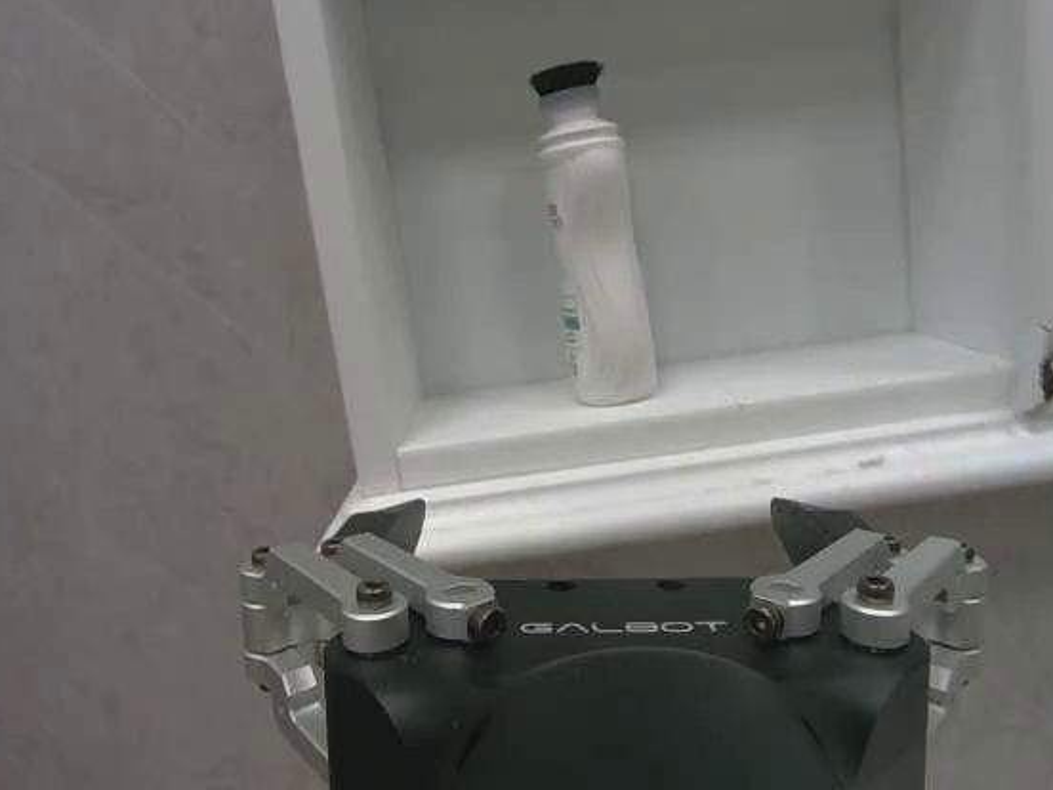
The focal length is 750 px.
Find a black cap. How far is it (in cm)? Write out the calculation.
Position in the image: (565, 77)
Edge pixels: (533, 84), (602, 69)
Apparent span = √((602 − 533)² + (84 − 69)²) = 71 px
True span ≈ 3.0 cm
Distance from the camera = focal length × true span / apparent span = 750 × 3.0 / 71 = 31.7 cm
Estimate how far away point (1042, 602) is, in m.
0.44
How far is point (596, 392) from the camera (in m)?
0.34
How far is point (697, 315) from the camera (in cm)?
40.1
